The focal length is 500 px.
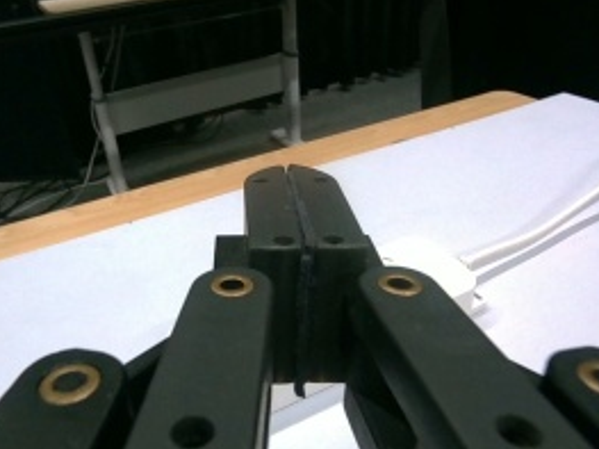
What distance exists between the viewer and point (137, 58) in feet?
7.154

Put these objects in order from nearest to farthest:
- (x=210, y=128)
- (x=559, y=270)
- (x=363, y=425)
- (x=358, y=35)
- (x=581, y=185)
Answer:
(x=363, y=425) < (x=559, y=270) < (x=581, y=185) < (x=210, y=128) < (x=358, y=35)

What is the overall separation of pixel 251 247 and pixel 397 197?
0.430 meters

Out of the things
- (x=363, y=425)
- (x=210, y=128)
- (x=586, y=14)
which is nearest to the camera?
(x=363, y=425)

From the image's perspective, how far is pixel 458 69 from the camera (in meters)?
1.570

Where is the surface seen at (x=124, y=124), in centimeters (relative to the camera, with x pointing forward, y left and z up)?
(188.4, 68.9, 39.3)

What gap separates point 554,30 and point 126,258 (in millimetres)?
1184

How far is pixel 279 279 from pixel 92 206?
0.520 meters

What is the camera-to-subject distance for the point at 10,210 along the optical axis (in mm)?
1878

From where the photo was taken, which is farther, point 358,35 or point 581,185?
point 358,35

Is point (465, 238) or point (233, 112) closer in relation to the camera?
point (465, 238)

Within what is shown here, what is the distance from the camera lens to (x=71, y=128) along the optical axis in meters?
1.892

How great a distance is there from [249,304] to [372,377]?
2.3cm

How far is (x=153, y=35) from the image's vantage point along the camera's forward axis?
2.163 m

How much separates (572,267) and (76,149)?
1934mm

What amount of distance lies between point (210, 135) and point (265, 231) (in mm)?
2440

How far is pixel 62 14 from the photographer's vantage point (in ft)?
3.401

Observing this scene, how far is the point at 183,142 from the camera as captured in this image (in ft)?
7.831

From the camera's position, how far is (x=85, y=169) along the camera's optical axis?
196.0cm

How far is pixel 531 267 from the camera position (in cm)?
40.2

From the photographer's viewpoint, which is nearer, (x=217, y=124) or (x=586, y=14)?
(x=586, y=14)

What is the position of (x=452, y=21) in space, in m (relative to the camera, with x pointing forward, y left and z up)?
(1.559, -0.459, 0.616)

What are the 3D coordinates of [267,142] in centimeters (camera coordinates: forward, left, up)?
(234.9, 15.7, 38.8)
